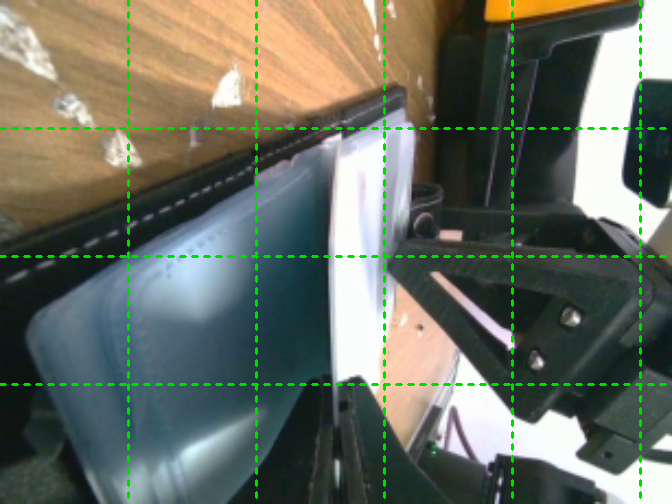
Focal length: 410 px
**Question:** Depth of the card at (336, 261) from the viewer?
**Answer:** The depth is 3.8 in.

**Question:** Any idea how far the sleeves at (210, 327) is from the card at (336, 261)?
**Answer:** Around 1.4 in, point to point.

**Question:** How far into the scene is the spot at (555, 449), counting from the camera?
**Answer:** Looks like 24.6 in.

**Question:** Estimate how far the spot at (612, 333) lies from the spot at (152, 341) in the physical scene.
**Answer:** ~5.1 in

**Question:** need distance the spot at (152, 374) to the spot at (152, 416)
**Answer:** Around 0.3 in.

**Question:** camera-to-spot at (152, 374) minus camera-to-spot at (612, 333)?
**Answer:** Approximately -2.4 in.

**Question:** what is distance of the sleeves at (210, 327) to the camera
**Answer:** It's roughly 2.9 in from the lens.

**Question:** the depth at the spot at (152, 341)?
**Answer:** I'd estimate 2.4 in.

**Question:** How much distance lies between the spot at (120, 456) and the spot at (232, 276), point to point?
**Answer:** Looks like 1.3 in.

